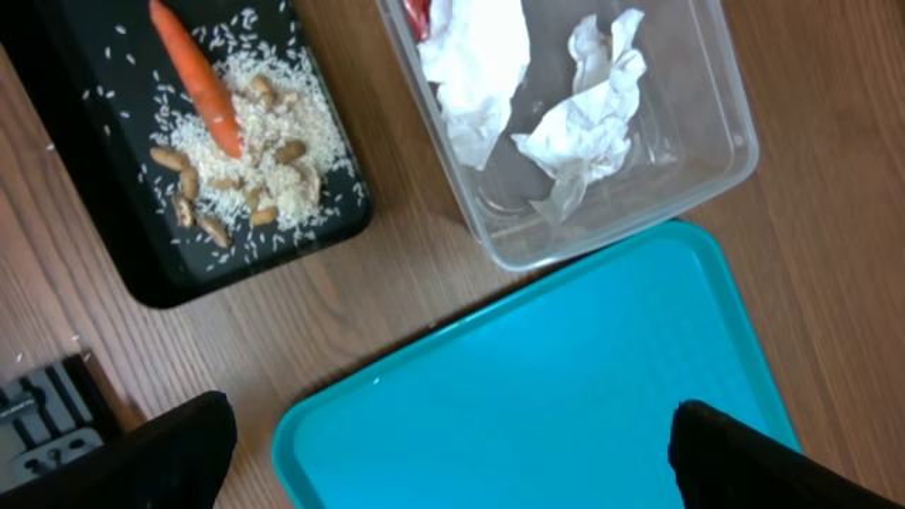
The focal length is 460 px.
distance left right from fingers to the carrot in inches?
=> 6.8 inches left, approximately.
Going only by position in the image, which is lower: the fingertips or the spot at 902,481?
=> The spot at 902,481 is lower in the image.
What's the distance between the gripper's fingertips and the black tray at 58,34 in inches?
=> 16.4 inches from the fingertips.
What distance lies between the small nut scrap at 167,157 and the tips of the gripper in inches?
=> 13.6 inches, roughly.
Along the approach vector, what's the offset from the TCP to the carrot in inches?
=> It's 10.5 inches.
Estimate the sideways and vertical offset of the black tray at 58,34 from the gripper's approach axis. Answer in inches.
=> You'd move 11.3 inches left and 2.8 inches up.
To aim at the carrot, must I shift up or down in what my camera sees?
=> Move the hand up.
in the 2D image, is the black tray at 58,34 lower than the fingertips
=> No.
